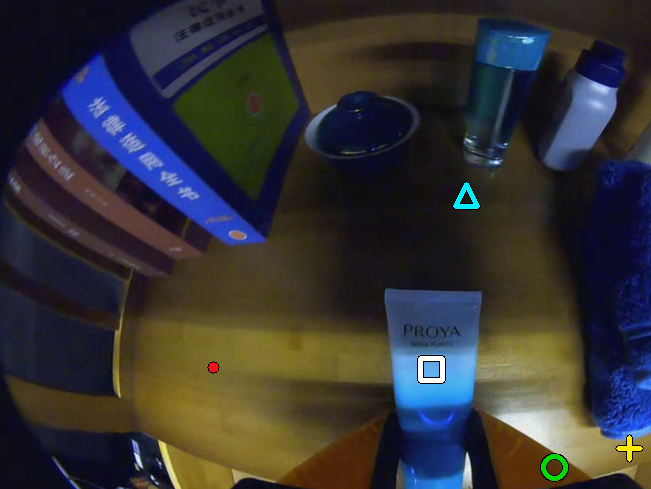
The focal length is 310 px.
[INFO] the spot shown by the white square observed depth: 10 cm
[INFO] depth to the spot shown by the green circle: 5 cm
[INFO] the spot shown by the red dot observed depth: 19 cm
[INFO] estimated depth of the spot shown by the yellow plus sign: 7 cm
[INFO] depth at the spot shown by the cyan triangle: 19 cm
